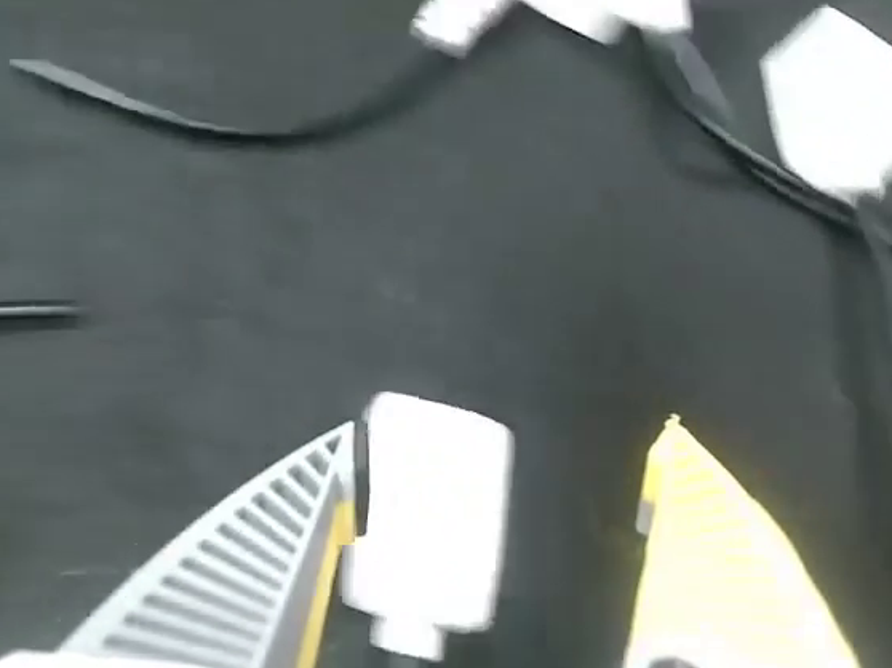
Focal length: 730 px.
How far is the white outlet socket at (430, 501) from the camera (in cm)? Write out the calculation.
Physical size ≈ 5.8 cm
Edge pixels: (407, 656), (446, 404)
Apparent size = sqrt((446 - 407)^2 + (656 - 404)^2) = 255 px
Distance = focal length * physical size / apparent size = 730 * 5.8 / 255 = 16.6 cm
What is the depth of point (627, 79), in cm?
24.9
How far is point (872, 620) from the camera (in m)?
0.210
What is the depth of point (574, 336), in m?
0.215
